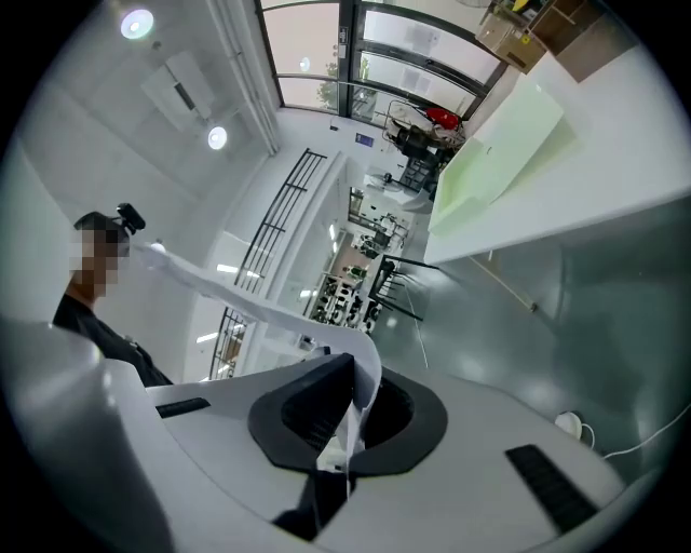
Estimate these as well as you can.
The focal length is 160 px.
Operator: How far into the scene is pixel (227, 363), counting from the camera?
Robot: Estimated at 11ft.
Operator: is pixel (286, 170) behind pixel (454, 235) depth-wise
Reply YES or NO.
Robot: YES
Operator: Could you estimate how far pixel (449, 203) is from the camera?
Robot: Maybe 2ft.
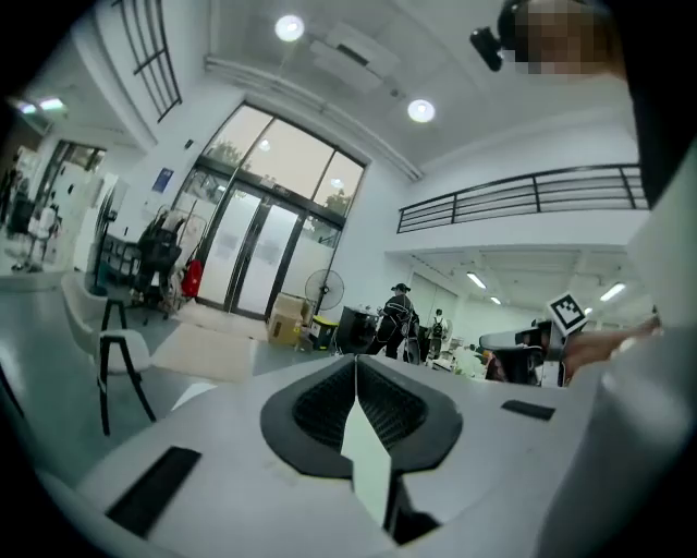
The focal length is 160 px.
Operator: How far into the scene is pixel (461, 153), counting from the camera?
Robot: Estimated at 10ft.
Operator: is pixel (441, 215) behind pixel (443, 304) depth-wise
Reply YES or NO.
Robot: NO
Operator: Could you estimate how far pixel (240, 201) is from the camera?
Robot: Maybe 9ft.
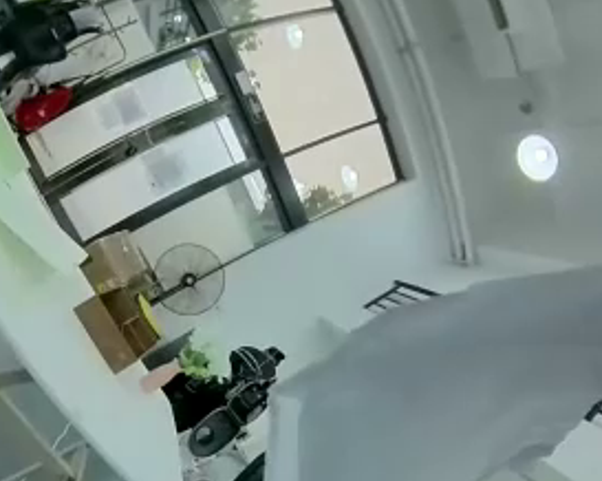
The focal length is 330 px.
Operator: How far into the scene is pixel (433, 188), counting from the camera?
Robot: Estimated at 16ft.
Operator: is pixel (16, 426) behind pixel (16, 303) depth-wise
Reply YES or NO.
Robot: YES
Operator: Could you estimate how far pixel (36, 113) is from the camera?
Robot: Maybe 9ft.
